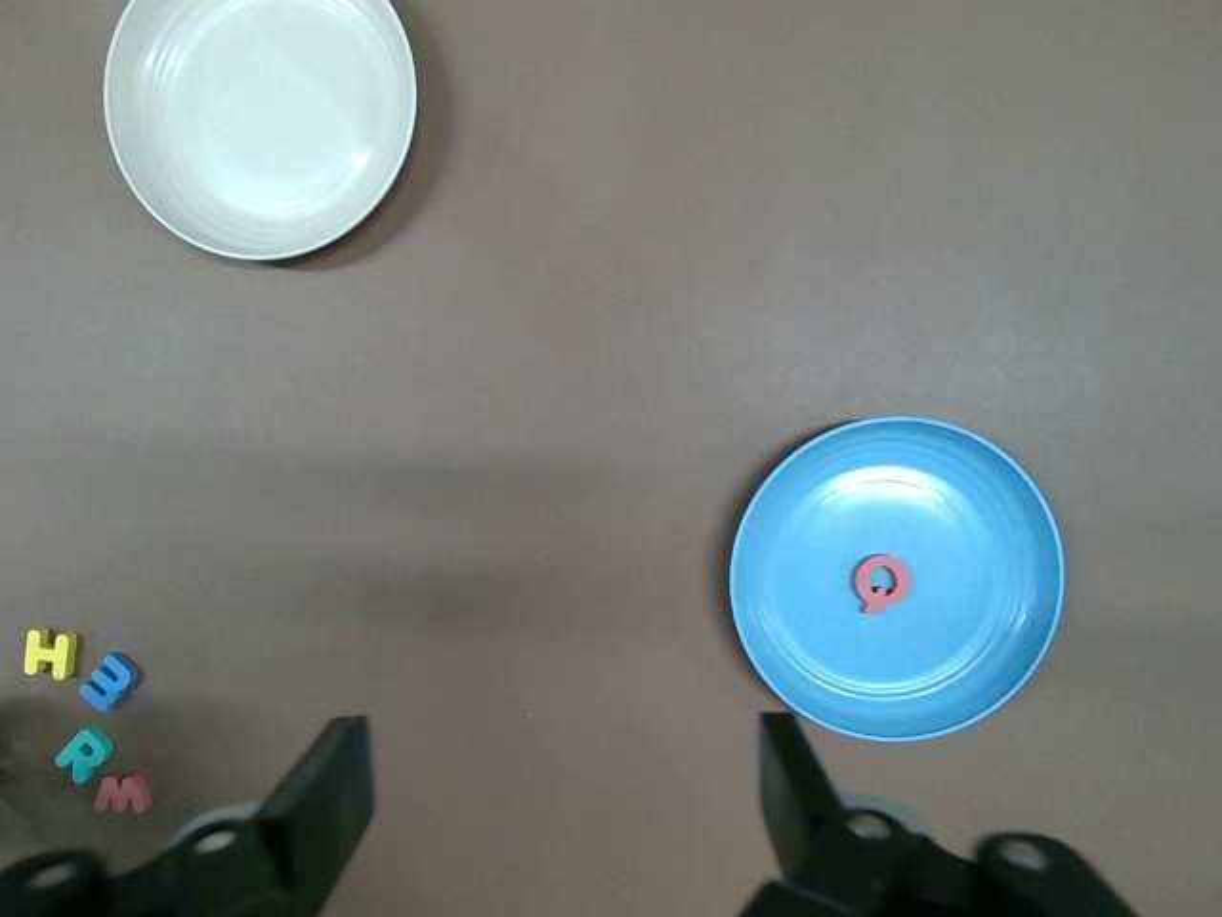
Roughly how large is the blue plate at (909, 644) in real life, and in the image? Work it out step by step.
Real size ≈ 19.8 cm
Opposite edges: (780, 696), (1014, 463)
Apparent size = sqrt((1014 - 780)^2 + (696 - 463)^2) = 330 px
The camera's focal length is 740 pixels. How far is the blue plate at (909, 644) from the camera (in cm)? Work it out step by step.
Depth = focal length * real size / apparent size = 740 * 19.8 / 330 = 44.4 cm
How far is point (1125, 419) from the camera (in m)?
0.451
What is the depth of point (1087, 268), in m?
0.448
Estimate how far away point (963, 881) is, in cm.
10.1
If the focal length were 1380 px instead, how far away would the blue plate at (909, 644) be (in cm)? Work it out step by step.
Depth = focal length * real size / apparent size = 1380 * 19.8 / 330 = 82.8 cm
